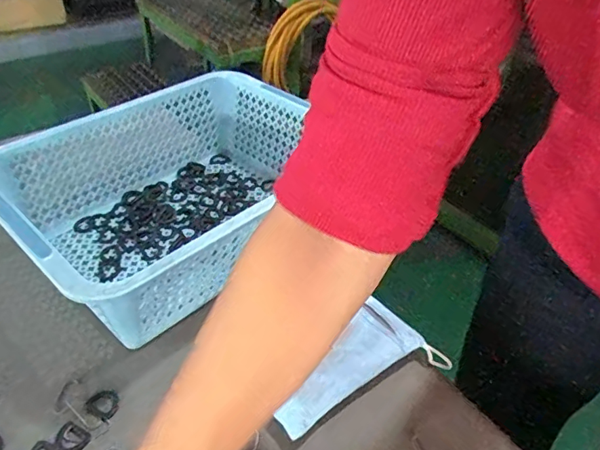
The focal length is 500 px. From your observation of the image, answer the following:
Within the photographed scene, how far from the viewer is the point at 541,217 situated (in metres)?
0.431

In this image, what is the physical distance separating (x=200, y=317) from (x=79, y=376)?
129mm

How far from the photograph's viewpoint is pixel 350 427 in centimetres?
43.8

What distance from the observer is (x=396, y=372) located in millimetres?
485

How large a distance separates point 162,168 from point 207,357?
1.610ft

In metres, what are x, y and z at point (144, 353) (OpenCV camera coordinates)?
(-0.155, 0.128, 0.489)

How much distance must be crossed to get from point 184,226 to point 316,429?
31.9cm

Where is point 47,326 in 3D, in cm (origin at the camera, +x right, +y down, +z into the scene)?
(-26.7, 10.8, 51.6)

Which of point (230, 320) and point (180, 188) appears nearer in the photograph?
point (230, 320)

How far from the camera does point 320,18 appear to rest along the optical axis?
1.601 m

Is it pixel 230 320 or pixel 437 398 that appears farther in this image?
pixel 437 398

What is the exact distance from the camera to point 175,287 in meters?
0.460

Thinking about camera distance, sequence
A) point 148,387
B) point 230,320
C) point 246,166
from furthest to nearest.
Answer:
point 246,166
point 148,387
point 230,320

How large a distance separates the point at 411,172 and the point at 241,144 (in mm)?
514

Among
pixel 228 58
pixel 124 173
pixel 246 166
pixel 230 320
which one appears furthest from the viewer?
pixel 228 58

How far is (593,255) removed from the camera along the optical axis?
1.259 ft

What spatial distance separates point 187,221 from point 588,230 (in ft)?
1.479

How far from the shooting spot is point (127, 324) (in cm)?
43.8

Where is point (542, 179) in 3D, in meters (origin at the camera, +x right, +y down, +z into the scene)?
(0.203, -0.039, 0.432)

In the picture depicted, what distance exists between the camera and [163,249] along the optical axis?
0.604 metres

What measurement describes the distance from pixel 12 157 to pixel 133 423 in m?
0.339

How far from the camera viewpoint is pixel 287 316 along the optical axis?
0.284 meters
